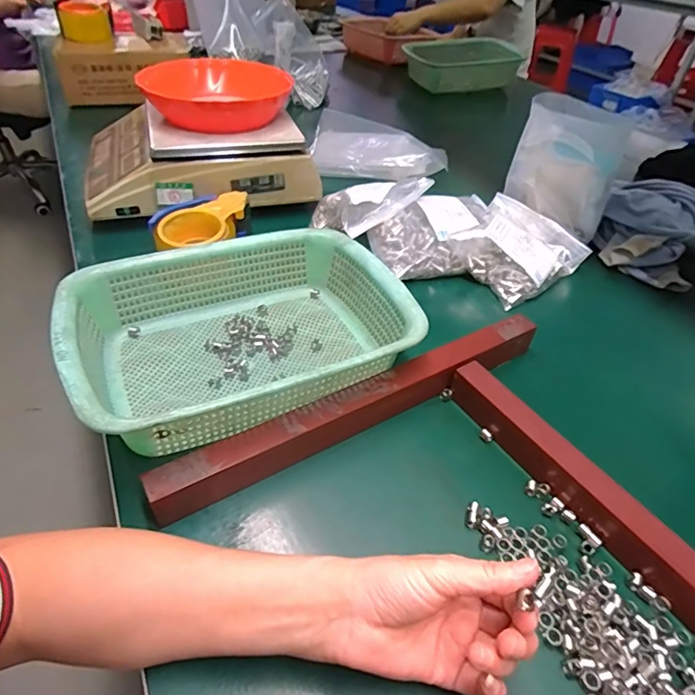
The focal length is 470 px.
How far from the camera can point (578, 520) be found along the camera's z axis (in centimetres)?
36.5

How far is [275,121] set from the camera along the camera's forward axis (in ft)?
2.27

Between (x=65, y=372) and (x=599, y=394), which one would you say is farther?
(x=599, y=394)

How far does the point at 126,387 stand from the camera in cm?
43.2

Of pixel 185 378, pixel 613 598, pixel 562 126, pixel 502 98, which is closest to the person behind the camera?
pixel 613 598

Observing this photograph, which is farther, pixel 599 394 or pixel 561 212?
pixel 561 212

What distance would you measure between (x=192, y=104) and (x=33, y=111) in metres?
1.96

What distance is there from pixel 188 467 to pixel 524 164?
562 millimetres

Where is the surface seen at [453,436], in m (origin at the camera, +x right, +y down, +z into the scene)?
(0.098, 0.083, 0.435)

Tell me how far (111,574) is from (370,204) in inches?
20.49

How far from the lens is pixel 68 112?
1043mm

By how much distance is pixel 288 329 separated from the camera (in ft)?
1.68

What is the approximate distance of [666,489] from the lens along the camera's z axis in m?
0.50

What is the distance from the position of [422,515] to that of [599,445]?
0.931 feet

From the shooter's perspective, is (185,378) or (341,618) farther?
(185,378)

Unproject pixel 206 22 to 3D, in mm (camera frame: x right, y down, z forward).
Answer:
(-348, -803, 1161)

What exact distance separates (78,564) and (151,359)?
0.729 feet

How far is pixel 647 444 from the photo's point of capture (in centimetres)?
51.5

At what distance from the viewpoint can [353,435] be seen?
423 mm

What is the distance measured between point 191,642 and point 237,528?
3.61 inches

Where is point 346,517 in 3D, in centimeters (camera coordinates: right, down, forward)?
(-0.1, 13.3, 36.9)

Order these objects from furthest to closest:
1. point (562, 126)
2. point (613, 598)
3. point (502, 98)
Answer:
point (502, 98), point (562, 126), point (613, 598)

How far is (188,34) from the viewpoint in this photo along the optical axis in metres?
1.41
